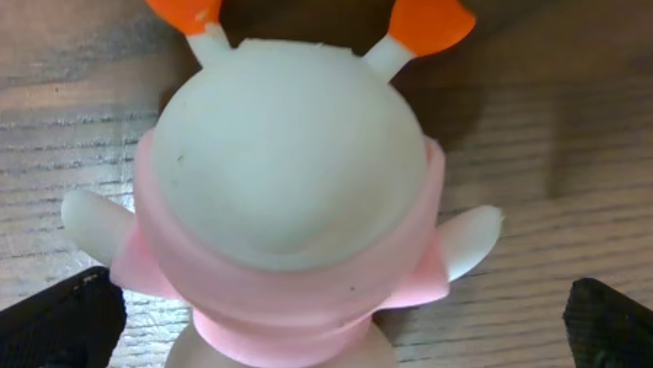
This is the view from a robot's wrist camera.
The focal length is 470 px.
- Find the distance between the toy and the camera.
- 6.8 cm.
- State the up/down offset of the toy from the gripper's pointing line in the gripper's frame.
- 3.1 cm up.
